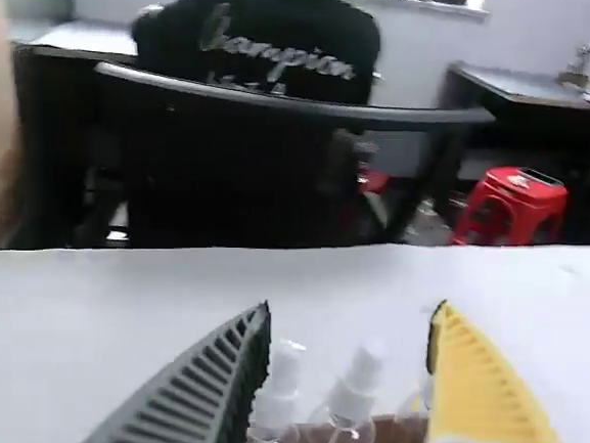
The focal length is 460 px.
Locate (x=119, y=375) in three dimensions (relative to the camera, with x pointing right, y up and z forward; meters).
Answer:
(-0.141, -0.124, 0.376)

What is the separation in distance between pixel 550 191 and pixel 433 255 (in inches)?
49.77

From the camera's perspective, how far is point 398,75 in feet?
7.15

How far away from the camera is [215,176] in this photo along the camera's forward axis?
0.58 metres

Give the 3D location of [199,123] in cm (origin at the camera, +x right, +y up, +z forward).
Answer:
(-10.7, 11.1, 52.2)

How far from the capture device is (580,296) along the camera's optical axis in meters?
0.56

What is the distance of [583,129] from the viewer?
2.02m

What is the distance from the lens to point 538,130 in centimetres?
202.7

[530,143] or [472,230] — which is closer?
[472,230]

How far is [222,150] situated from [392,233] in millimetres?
285

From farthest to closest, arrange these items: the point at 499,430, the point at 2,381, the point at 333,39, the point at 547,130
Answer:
the point at 547,130
the point at 333,39
the point at 2,381
the point at 499,430

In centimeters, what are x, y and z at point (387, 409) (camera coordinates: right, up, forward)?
(7.6, -15.5, 38.2)

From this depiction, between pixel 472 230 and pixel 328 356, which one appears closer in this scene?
pixel 328 356

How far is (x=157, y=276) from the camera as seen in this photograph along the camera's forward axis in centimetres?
48.9

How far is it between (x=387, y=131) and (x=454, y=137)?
0.294 ft

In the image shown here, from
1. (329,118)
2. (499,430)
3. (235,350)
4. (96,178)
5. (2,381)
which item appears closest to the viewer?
(499,430)

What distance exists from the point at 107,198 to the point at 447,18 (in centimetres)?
167.2

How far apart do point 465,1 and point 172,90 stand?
2.09m

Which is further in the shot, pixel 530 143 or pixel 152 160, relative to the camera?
pixel 530 143

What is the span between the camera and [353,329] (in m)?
0.46

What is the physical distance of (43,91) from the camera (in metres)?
1.35

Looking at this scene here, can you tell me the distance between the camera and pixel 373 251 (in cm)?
59.0

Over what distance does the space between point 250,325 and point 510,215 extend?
1719 millimetres
